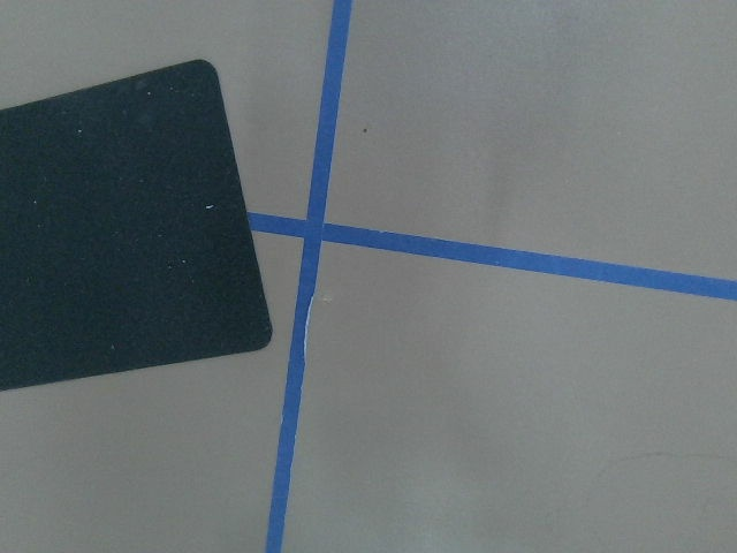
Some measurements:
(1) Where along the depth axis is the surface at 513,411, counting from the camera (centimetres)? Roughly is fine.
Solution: 30 centimetres
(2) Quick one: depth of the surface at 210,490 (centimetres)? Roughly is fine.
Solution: 33 centimetres
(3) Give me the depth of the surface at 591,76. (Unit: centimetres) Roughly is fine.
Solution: 27 centimetres
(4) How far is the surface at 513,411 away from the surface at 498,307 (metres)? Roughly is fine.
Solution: 0.06 metres
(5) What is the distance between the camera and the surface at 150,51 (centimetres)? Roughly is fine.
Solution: 30 centimetres
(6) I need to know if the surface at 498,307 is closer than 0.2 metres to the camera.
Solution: no
